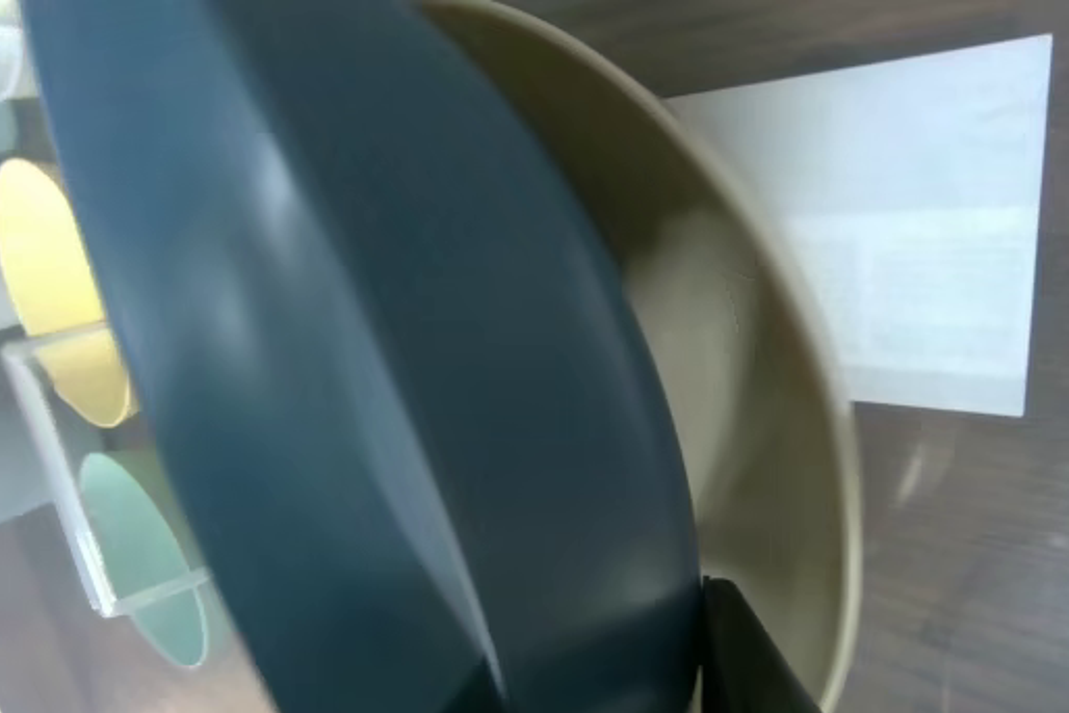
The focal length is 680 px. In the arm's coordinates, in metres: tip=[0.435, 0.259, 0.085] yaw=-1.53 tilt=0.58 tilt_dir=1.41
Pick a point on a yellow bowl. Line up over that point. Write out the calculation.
Yellow bowl: pixel (36, 238)
Spot straight below the gripper: (815, 419)
Gap right in the picture ≈ -0.374 m
Gap up in the picture ≈ 0.021 m
Picture right, in the arm's axes = (cos(yaw), sin(yaw)) = (cos(-1.53), sin(-1.53)) = (0.041, -0.999)
Picture up, in the arm's axes = (-sin(yaw), cos(yaw)) = (0.999, 0.041)
Move = gap right × picture right + gap up × picture up = -0.374 × (0.041, -0.999) + 0.021 × (0.999, 0.041) = (0.006, 0.374) m
Goal = tip + move = (0.435, 0.259) + (0.006, 0.374) = (0.441, 0.633) m
Length of the move = √(0.006² + 0.374²) = 0.374 m
Lined up before moving (within 0.02 m)? 0.374 ≥ 0.02, so no
